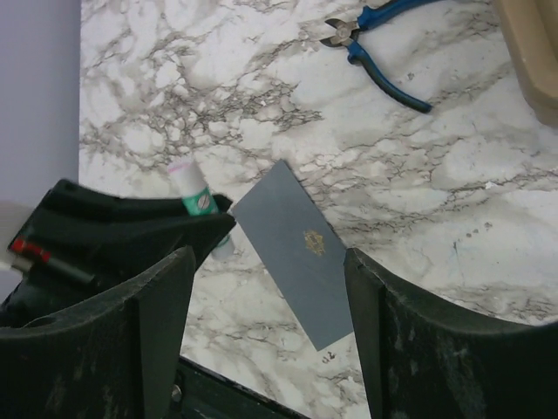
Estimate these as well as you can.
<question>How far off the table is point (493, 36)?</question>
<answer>Its height is 0.000 metres.</answer>
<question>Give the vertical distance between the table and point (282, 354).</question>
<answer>It's 0.000 metres up.</answer>
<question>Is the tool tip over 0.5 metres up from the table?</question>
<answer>No</answer>
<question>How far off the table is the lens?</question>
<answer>The camera is at 0.375 metres.</answer>
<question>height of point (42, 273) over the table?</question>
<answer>It's 0.281 metres up.</answer>
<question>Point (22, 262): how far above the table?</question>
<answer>Its height is 0.291 metres.</answer>
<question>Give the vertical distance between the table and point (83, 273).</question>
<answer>Its height is 0.265 metres.</answer>
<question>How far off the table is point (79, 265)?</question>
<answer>Its height is 0.267 metres.</answer>
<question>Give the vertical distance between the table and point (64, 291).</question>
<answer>Its height is 0.273 metres.</answer>
